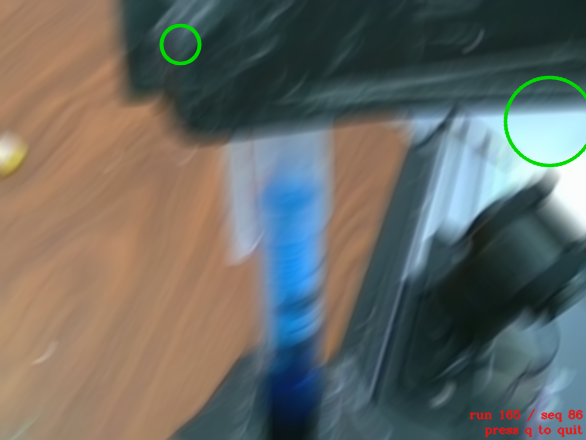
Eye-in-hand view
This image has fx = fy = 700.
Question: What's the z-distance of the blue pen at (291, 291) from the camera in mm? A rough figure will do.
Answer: 105mm

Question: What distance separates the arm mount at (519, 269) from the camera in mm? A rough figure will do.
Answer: 461mm

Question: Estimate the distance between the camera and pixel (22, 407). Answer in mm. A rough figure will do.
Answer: 369mm

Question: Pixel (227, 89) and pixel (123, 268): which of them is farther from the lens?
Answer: Pixel (123, 268)

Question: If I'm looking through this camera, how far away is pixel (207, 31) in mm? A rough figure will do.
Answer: 78mm

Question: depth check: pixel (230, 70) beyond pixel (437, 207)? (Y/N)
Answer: N

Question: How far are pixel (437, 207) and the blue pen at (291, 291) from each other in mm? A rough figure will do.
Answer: 584mm

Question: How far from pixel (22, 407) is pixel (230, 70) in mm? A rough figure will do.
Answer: 338mm

